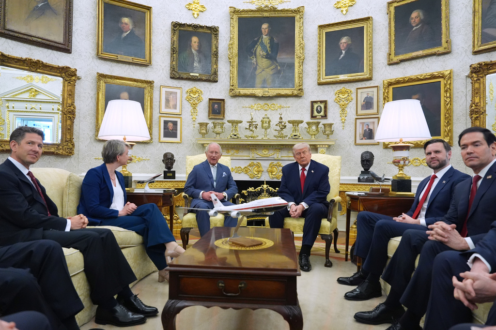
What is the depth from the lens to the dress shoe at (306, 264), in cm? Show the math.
Edges: (303, 254), (306, 271)
Physical size parallel to the image plane ≈ 18.3 cm
Size in pixels = √((306 - 303)² + (271 - 254)²) = 17 px
Focal length ≈ 330 px
Distance from the camera = focal length × physical size / size in pixels = 330 × 18.3 / 17 = 355.2 cm
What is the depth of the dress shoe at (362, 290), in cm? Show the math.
Edges: (344, 296), (381, 287)
Physical size parallel to the image plane ≈ 29.5 cm
Size in pixels = √((381 - 344)² + (296 - 287)²) = 38 px
Distance from the camera = focal length × physical size / size in pixels = 330 × 29.5 / 38 = 256.2 cm
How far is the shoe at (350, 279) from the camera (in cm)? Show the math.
Edges: (339, 284), (366, 274)
Physical size parallel to the image plane ≈ 23.8 cm
Size in pixels = √((366 - 339)² + (284 - 274)²) = 29 px
Distance from the camera = focal length × physical size / size in pixels = 330 × 23.8 / 29 = 270.8 cm
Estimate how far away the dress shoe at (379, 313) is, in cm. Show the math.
Edges: (353, 316), (404, 311)
Physical size parallel to the image plane ≈ 32.5 cm
Size in pixels = √((404 - 353)² + (316 - 311)²) = 51 px
Distance from the camera = focal length × physical size / size in pixels = 330 × 32.5 / 51 = 210.3 cm
